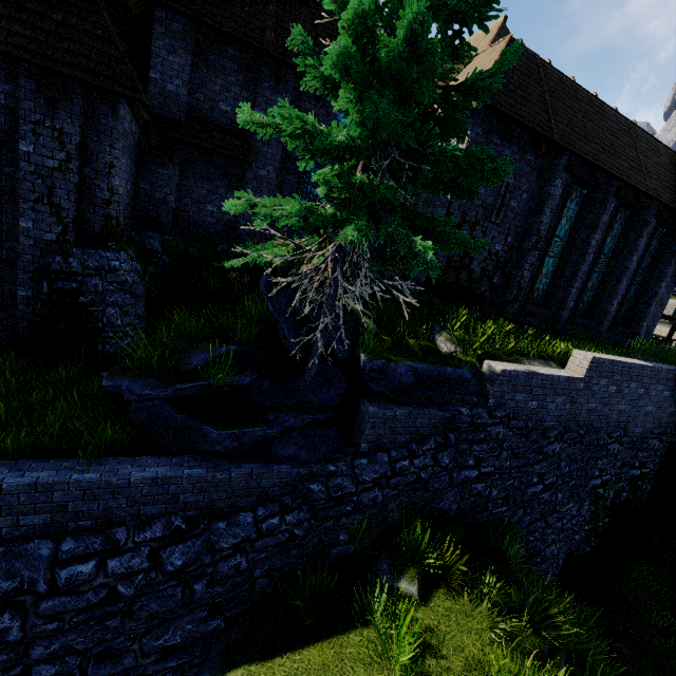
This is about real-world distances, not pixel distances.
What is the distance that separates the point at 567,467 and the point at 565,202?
9.18 meters

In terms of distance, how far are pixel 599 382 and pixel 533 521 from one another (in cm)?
415

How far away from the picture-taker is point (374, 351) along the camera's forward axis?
7.15 m

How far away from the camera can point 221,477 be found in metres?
5.77

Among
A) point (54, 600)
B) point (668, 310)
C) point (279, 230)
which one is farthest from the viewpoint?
point (668, 310)

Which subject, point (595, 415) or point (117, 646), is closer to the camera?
point (117, 646)

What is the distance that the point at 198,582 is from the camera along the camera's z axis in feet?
18.5

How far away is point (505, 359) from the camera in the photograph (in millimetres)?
8602

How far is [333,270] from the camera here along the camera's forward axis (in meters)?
6.35

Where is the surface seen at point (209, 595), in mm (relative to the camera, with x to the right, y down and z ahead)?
(-2210, 4429, 5820)

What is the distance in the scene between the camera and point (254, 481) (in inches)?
238

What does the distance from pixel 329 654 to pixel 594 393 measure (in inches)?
347

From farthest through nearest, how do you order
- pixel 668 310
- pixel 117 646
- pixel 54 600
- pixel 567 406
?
pixel 668 310
pixel 567 406
pixel 117 646
pixel 54 600

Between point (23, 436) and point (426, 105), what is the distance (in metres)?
8.48

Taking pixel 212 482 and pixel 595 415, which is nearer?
pixel 212 482

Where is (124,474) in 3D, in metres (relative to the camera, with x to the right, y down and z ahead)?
(-3.30, 2.11, 5.21)

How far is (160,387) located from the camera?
550 cm

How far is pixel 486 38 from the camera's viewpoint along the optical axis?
69.8 ft

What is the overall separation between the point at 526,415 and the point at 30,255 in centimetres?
1196

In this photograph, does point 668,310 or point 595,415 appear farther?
point 668,310

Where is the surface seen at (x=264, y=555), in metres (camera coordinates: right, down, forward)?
(-1.33, 3.92, 6.11)

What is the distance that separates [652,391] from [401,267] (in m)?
8.54

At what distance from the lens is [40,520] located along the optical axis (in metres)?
4.91
